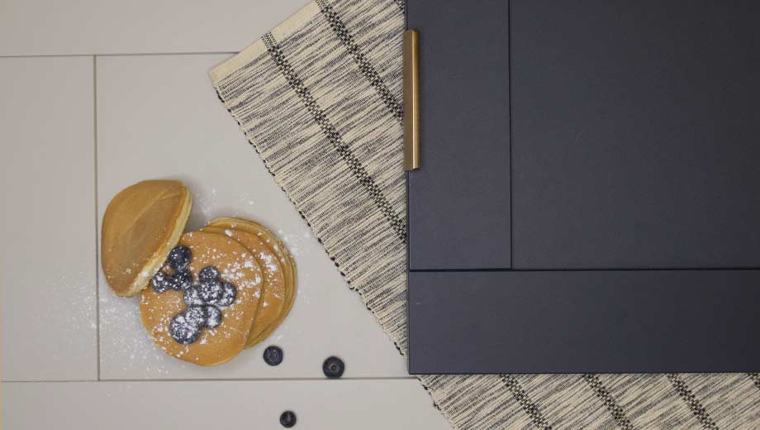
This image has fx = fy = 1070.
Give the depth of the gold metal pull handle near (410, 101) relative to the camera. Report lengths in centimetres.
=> 75.3 centimetres
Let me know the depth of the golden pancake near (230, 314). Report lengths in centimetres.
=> 76.8 centimetres
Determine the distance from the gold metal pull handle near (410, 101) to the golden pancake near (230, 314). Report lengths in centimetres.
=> 20.0 centimetres
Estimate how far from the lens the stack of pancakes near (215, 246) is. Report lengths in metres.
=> 0.769 metres
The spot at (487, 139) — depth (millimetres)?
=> 753 millimetres
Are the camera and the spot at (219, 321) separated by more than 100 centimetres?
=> no
